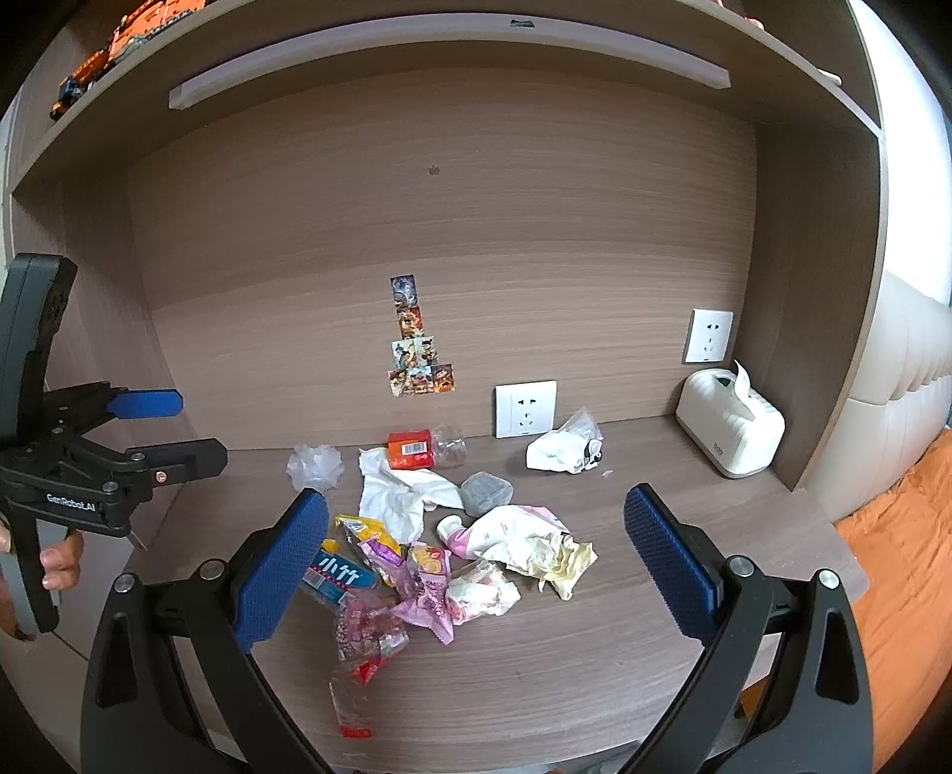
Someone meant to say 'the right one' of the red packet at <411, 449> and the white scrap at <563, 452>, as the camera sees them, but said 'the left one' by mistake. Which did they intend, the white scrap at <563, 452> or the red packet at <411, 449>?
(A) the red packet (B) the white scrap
(B)
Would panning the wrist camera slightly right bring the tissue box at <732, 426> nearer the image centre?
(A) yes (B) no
(A)
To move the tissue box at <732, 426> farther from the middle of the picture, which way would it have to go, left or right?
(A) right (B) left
(A)
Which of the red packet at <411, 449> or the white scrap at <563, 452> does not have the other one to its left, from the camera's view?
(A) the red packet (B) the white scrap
(A)
